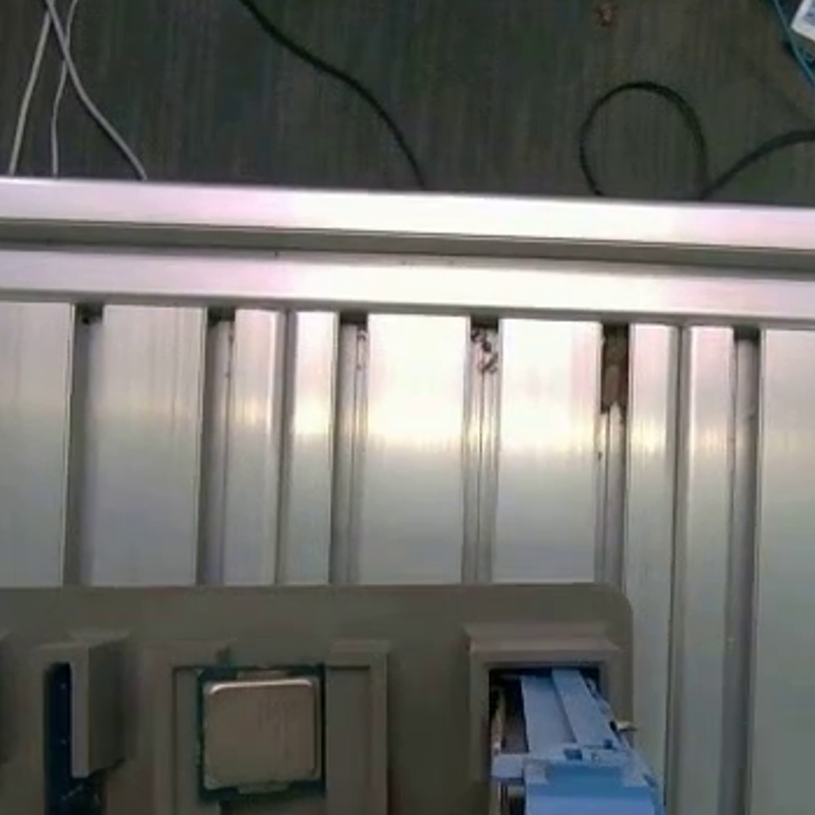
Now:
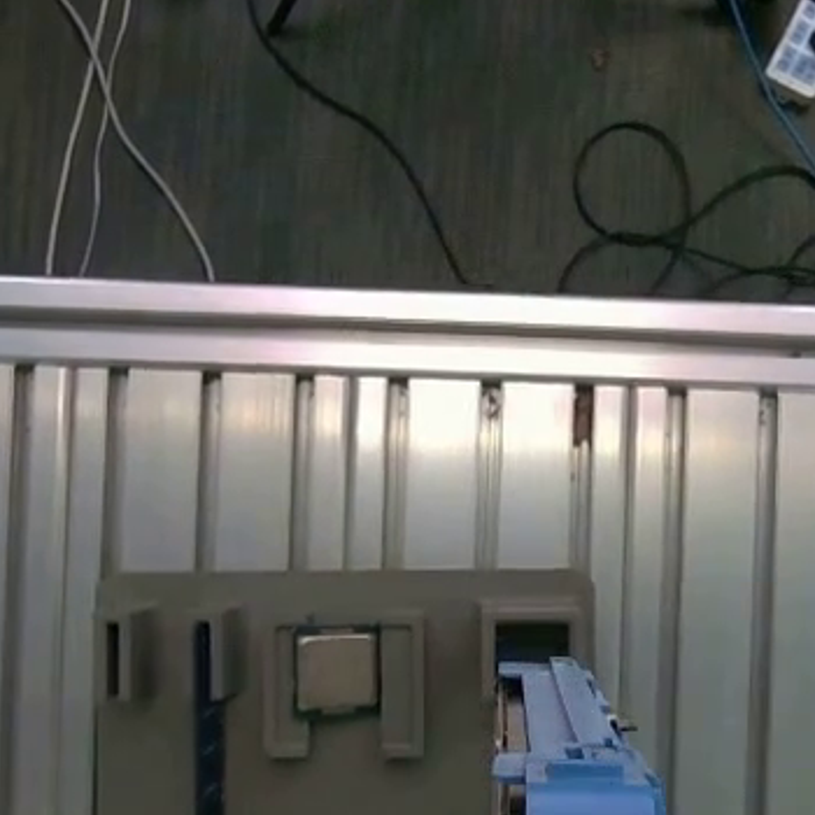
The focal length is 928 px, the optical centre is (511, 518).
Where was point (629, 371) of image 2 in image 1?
[679, 304]
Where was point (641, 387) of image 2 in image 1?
[696, 327]
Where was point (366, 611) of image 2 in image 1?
[305, 645]
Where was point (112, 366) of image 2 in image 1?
out of view
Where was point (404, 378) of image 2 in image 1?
[361, 315]
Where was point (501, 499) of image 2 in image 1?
[499, 489]
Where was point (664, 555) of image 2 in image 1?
[729, 565]
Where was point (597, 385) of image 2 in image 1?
[634, 324]
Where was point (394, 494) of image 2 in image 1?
[347, 483]
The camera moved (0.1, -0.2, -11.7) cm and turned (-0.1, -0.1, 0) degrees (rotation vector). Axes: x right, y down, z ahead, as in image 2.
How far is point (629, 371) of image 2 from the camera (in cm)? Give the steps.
Match in image 1: (679, 304)
Lens distortion: small
Corrected for the turn = (679, 304) rotated by (0.1, 0.1, 0) degrees = (681, 302)
Shift in y = 302 - 371 = -69 px
Pixels from centre = 302 - 518 = -216 px
Depth = (focal length * move down - pixels from centre * move ahead) / shift = (928 * (-0.2) - (-216) * (-11.7)) / (-69) = (-185.6 - 2527.2) / (-69) = -2712.8 / (-69) = 39.3 cm
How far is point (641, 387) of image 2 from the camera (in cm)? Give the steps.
Match in image 1: (696, 327)
Lens distortion: small
Corrected for the turn = (696, 327) rotated by (0.1, 0.1, 0) degrees = (698, 325)
Shift in y = 325 - 387 = -62 px
Pixels from centre = 325 - 518 = -193 px
Depth = (focal length * move down - pixels from centre * move ahead) / shift = (928 * (-0.2) - (-193) * (-11.7)) / (-62) = (-185.6 - 2258.1) / (-62) = -2443.7 / (-62) = 39.4 cm
